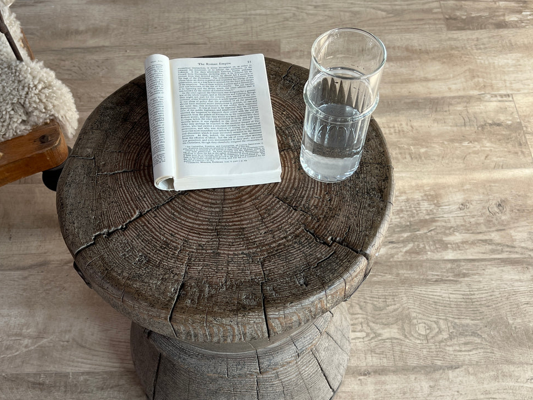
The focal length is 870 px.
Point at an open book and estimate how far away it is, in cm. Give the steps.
Position in the image: (211, 122)
Edge pixels: (163, 54), (249, 183)
Size in pixels = sqrt((249 - 163)^2 + (183 - 54)^2) = 155 px
Real size: about 17.2 cm
Depth = focal length * real size / size in pixels = 870 * 17.2 / 155 = 96.5 cm
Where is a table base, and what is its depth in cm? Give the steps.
Position in the image: (245, 382)
Edge pixels: (147, 391), (344, 372)
Size in pixels = sqrt((344 - 147)^2 + (391 - 372)^2) = 198 px
Real size: about 24.5 cm
Depth = focal length * real size / size in pixels = 870 * 24.5 / 198 = 107.7 cm
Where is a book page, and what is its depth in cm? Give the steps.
Position in the image: (161, 120)
Edge pixels: (156, 54), (166, 189)
Size in pixels = sqrt((166 - 156)^2 + (189 - 54)^2) = 135 px
Real size: about 14.9 cm
Depth = focal length * real size / size in pixels = 870 * 14.9 / 135 = 96.0 cm
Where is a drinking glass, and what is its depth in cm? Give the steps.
Position in the image: (340, 101)
Edge pixels: (324, 181), (354, 27)
Size in pixels = sqrt((354 - 324)^2 + (181 - 27)^2) = 157 px
Real size: about 16.5 cm
Depth = focal length * real size / size in pixels = 870 * 16.5 / 157 = 91.4 cm
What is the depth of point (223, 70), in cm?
101.5
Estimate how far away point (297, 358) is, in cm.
106.5
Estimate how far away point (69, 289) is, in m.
1.24
